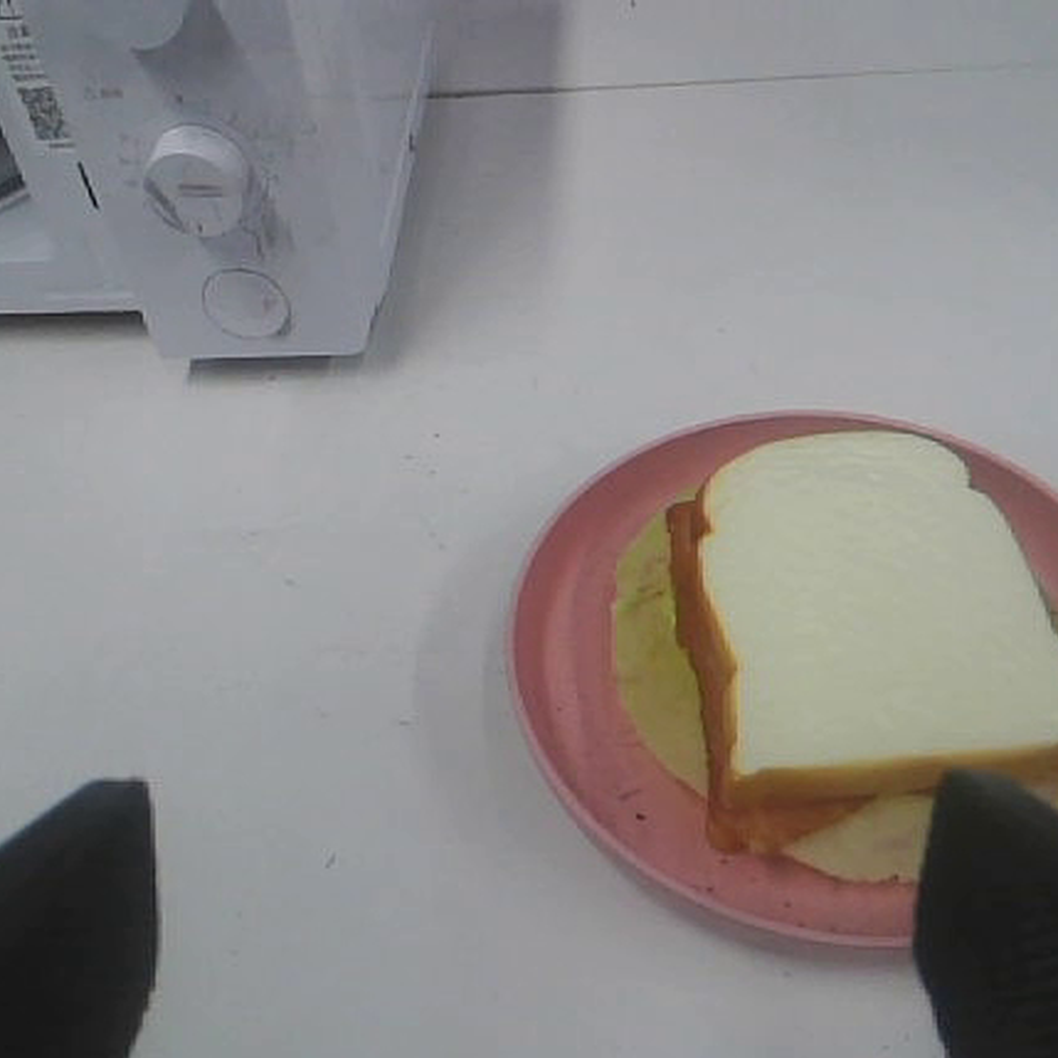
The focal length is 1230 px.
If I poke the round button at (245, 302) on its right side, will it slide toward the centre of the photo?
Answer:
no
Scanning this image left to right, as in English, would you reach the microwave at (183, 161) before or after the centre?
Answer:
before
From the middle of the image, which direction, left or right, should a sideways sweep go so that it reaches the border having never met the microwave at (183, 161)?
Answer:
right
After exchanging the two side halves of this picture, would the right half contain the round button at (245, 302)?
Answer:
yes
